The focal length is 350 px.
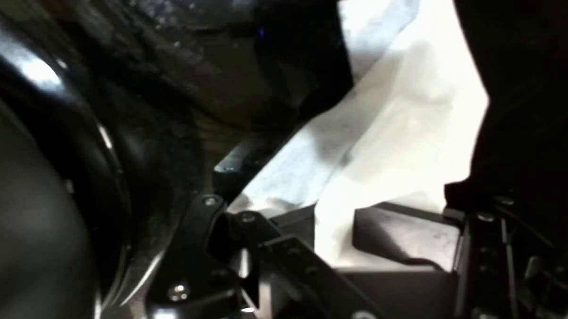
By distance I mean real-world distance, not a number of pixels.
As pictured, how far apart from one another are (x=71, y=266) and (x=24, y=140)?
0.05 m

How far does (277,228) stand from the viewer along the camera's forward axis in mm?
111

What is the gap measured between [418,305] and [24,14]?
0.536 ft

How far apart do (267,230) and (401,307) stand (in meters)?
0.04

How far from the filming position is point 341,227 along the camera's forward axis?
0.448 ft

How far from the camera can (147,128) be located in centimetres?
14.4

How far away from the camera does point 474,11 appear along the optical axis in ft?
0.41

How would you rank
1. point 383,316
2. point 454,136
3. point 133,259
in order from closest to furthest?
1. point 383,316
2. point 454,136
3. point 133,259

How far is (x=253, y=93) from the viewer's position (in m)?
0.14

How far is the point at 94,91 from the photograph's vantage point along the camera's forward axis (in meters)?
0.14

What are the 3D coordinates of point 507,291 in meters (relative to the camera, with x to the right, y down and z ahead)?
(0.050, 0.030, 0.078)

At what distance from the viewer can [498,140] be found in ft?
0.47

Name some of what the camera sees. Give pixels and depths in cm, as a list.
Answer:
- black stovetop (241, 75): 13.5 cm
- napkin (411, 112): 13.5 cm

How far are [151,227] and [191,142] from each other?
0.05 m

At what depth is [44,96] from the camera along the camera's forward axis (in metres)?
0.14

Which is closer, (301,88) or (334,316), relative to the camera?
(334,316)

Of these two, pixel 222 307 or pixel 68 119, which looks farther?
pixel 68 119

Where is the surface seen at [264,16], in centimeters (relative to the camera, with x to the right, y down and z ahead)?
(-0.7, -5.2, 12.7)
